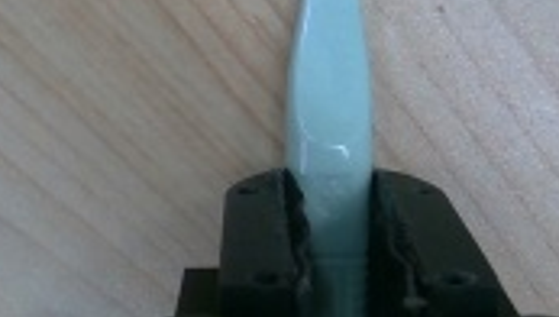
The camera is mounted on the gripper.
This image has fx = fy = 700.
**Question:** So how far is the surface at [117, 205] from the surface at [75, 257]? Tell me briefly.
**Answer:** As the crow flies, the surface at [117, 205] to the surface at [75, 257] is 0.4 in.

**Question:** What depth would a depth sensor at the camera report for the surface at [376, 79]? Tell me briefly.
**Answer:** Measured from the camera, the surface at [376, 79] is 4.2 in away.

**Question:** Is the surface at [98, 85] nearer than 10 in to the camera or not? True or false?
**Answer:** true

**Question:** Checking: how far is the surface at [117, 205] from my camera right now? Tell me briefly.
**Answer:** From the lens, the surface at [117, 205] is about 4.3 in away.

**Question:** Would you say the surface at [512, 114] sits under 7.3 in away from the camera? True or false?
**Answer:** true

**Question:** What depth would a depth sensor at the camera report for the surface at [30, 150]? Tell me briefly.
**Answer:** From the lens, the surface at [30, 150] is about 4.2 in away.

